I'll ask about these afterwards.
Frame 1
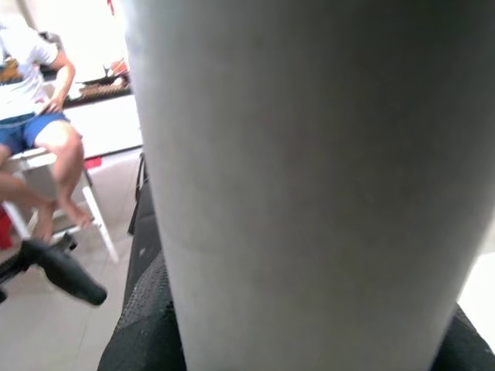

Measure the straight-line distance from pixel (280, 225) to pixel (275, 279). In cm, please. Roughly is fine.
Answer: 1 centimeter
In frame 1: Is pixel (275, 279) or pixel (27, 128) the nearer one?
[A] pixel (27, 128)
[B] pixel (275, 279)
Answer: [B]
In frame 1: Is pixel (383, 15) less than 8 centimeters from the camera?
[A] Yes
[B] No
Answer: [A]
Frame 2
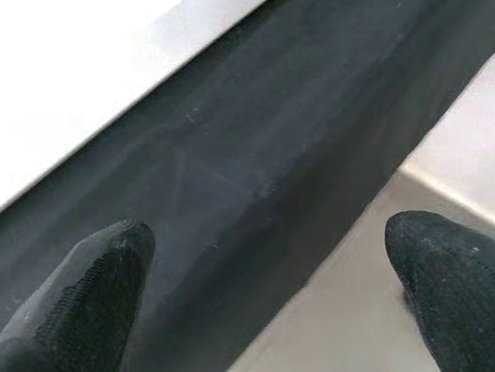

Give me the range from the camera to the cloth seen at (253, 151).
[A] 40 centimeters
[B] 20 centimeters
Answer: [B]
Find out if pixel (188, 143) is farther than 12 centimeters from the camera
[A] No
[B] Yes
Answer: [B]
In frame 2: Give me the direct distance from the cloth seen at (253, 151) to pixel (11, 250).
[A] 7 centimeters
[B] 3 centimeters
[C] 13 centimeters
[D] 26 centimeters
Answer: [C]
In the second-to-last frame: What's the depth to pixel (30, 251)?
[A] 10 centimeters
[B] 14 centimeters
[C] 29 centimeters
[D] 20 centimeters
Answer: [C]
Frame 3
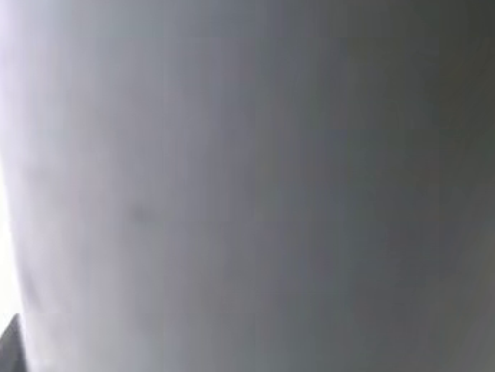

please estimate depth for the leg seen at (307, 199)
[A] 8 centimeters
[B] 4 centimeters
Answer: [B]
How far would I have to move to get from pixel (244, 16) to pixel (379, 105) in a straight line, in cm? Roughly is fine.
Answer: 1 centimeter
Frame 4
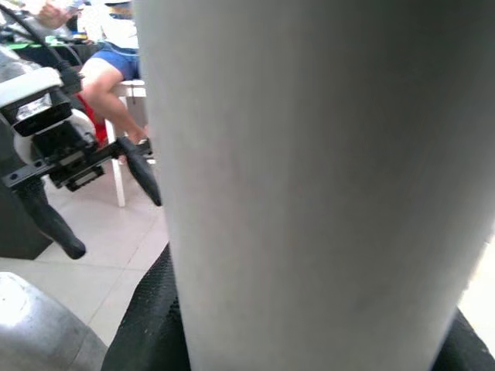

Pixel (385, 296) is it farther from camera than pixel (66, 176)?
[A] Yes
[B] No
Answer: [B]
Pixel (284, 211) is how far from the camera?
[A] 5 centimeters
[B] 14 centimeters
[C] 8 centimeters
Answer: [A]
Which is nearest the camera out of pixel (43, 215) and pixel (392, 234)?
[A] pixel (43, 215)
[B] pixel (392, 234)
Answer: [B]
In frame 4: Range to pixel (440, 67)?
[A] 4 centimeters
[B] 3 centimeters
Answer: [A]
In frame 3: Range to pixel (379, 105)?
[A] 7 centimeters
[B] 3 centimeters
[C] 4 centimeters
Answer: [C]
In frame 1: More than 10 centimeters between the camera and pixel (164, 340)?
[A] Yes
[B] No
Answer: [B]
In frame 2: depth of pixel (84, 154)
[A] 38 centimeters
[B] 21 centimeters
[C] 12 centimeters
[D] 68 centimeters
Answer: [B]
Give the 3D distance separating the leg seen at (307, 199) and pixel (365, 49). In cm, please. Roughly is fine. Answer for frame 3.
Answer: 1 centimeter
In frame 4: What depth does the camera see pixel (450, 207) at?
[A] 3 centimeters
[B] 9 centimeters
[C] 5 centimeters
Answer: [C]
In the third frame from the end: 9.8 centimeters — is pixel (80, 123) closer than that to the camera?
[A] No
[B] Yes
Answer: [A]
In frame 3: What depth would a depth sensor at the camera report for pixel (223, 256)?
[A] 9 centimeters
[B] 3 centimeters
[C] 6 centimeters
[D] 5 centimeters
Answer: [D]
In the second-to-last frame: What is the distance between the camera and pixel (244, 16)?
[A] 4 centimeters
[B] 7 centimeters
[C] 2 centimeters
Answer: [A]
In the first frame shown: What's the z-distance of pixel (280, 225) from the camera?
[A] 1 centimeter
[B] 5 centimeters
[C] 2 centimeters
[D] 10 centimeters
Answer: [B]
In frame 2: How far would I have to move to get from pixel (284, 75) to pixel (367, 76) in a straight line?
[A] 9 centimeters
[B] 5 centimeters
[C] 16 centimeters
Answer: [B]
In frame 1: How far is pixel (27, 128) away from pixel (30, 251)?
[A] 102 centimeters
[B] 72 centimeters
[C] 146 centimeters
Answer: [A]
